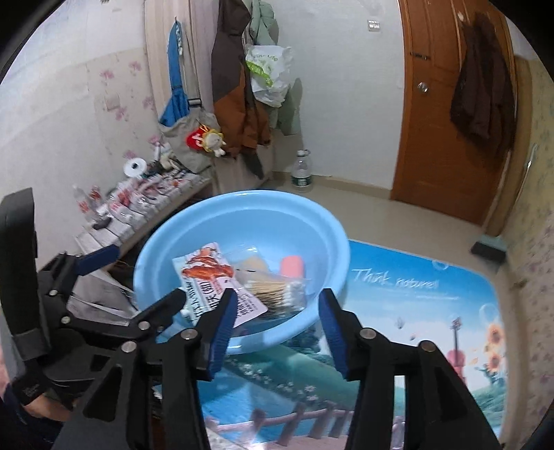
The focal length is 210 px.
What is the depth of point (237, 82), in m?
0.763
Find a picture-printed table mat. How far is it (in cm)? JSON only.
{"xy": [416, 312], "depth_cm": 24.0}
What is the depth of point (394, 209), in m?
1.361
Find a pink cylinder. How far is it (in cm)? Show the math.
Pixel: (293, 267)
Endpoints: (279, 267), (304, 267)
Apparent size = 304 − 279 = 25 px
Actual size ≈ 3.4 cm
Distance from the camera = focal length × actual size ÷ apparent size = 210 × 3.4 ÷ 25 = 28.6 cm
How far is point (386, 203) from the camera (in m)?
1.424
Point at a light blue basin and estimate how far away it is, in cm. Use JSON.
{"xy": [242, 222], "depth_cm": 33.7}
